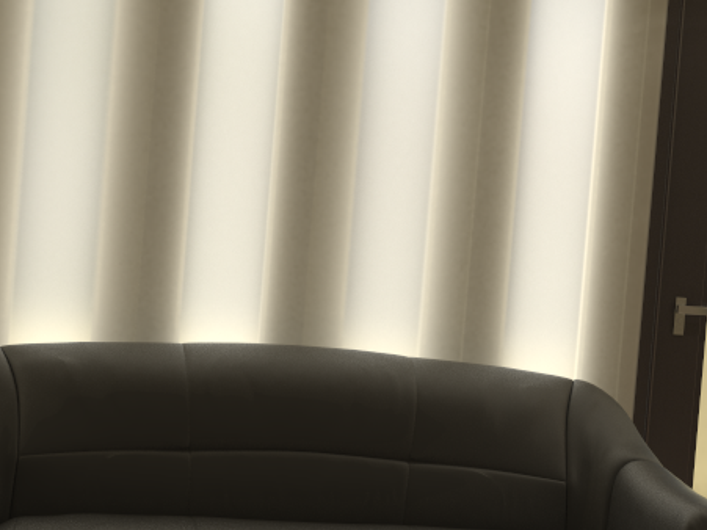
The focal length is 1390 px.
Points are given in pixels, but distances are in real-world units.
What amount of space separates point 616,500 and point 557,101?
135 cm

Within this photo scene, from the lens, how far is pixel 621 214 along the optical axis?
481 centimetres

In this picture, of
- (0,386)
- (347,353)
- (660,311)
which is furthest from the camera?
(660,311)

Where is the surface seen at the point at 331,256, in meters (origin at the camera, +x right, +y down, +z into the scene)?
(-0.07, -0.03, 4.63)

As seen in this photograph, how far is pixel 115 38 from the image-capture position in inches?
175

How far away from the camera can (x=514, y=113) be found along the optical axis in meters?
4.71

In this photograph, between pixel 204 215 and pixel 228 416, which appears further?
pixel 204 215

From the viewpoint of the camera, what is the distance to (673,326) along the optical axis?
4.92 m

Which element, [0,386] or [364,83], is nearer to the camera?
[0,386]

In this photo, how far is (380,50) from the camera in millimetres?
4609

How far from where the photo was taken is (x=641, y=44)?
478 centimetres

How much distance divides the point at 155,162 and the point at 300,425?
990 millimetres

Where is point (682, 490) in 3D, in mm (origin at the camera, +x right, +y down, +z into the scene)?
(947, 647, 4096)

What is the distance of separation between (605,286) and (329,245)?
3.18 ft

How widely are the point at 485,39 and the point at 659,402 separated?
140 centimetres

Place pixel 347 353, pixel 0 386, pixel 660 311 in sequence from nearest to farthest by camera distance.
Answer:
pixel 0 386
pixel 347 353
pixel 660 311

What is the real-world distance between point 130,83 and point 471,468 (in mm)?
1629

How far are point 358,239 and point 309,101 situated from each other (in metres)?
0.49

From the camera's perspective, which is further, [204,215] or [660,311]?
[660,311]

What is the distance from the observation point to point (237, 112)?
14.9ft

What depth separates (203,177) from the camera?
4.53m

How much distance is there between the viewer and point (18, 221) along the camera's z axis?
4430 mm

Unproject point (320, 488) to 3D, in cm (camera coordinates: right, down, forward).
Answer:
(-10, 67, 422)
